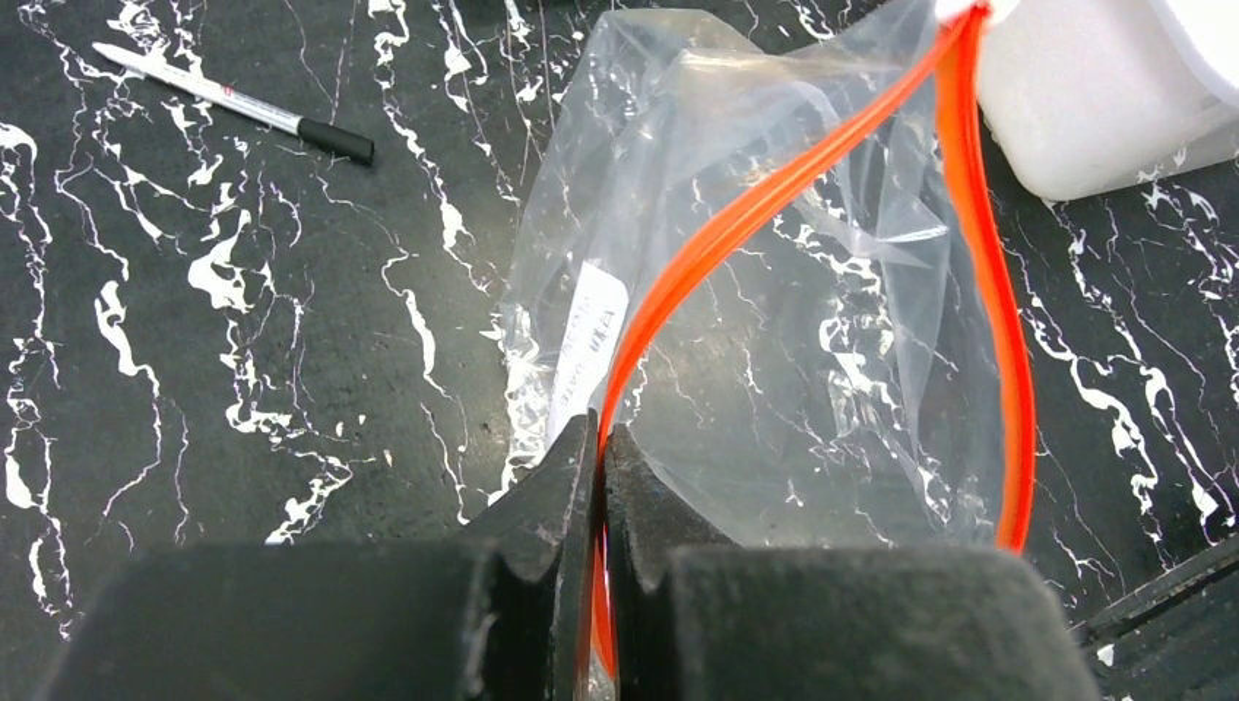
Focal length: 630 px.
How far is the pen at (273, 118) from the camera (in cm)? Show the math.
Actual size ≈ 16.5 cm
Opposite edges: (97, 52), (375, 156)
Apparent size = √((375 - 97)² + (156 - 52)²) = 297 px
Depth = focal length · actual size / apparent size = 630 · 16.5 / 297 = 35.0 cm
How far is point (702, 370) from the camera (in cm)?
35.8
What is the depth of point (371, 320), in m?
0.337
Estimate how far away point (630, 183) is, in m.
0.387
